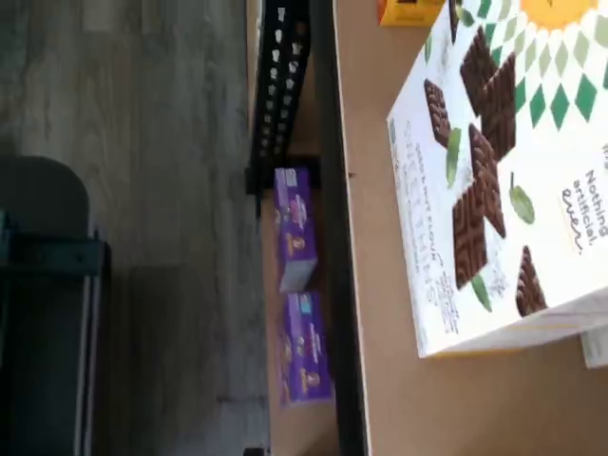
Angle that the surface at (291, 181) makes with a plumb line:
87°
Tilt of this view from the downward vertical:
21°
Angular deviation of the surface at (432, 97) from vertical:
0°
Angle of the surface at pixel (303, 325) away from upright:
88°
